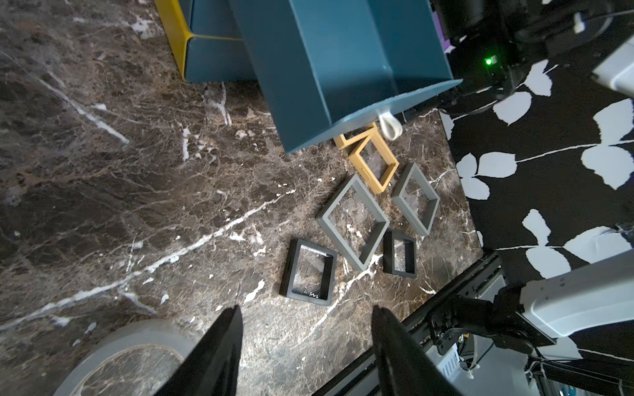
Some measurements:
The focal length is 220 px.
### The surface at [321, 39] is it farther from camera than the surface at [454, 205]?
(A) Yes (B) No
B

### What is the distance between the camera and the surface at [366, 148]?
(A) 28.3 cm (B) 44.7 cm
B

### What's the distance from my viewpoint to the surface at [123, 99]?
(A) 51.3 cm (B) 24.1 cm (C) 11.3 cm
B

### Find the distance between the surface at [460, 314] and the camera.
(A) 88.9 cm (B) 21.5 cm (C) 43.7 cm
C

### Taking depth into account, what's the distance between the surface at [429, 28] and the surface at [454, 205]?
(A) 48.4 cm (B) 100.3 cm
A

